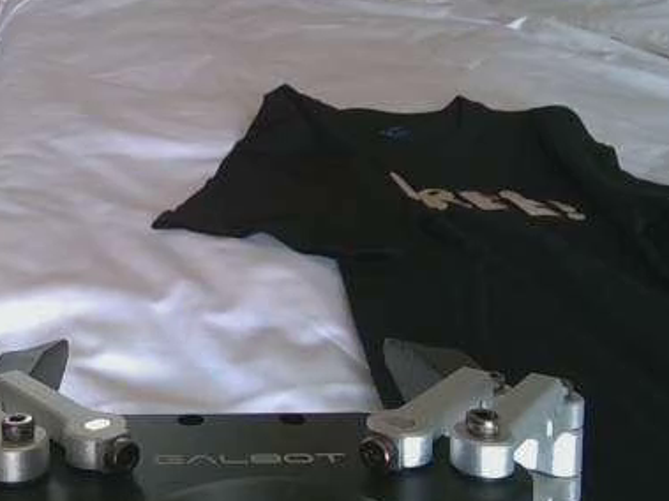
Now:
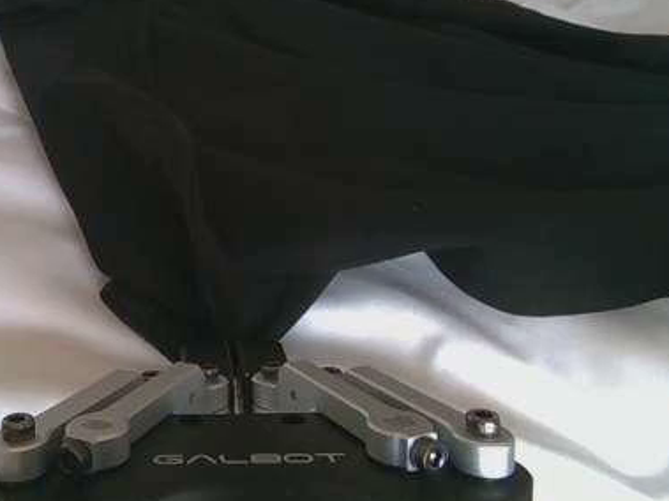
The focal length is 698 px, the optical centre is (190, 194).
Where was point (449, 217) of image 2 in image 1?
out of view
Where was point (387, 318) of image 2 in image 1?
out of view
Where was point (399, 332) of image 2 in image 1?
out of view
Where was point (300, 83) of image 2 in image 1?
[653, 395]
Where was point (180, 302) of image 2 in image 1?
out of view
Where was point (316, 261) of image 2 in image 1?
out of view
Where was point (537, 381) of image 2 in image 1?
out of view
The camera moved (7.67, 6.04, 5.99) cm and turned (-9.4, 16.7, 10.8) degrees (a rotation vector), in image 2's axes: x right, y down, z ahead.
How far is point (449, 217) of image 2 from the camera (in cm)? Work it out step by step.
Match in image 1: out of view, so can't triangulate
Depth by eye ~ 26.6 cm
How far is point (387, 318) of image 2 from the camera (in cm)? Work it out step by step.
Match in image 1: out of view, so can't triangulate
Depth by eye ~ 23.7 cm
